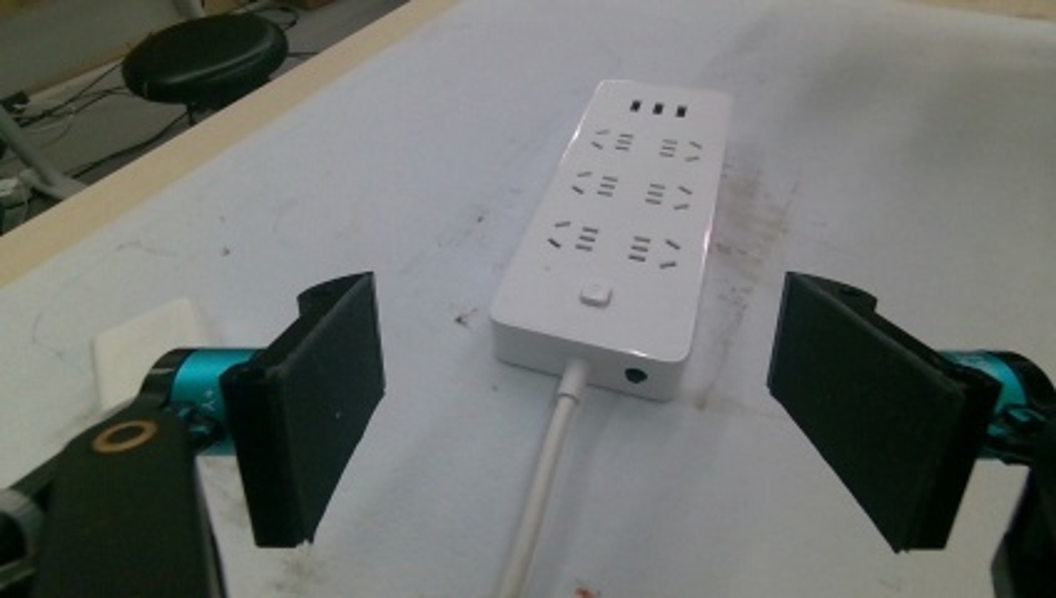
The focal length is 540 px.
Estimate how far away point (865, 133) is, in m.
0.355
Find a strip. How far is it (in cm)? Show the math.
Location: (616, 230)
Edge pixels: (529, 226), (706, 254)
Apparent span = sqrt((706 - 529)^2 + (254 - 226)^2) = 179 px
Actual span ≈ 8.5 cm
Depth = focal length * actual span / apparent span = 540 * 8.5 / 179 = 25.6 cm
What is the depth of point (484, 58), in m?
0.454
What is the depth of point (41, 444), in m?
0.237
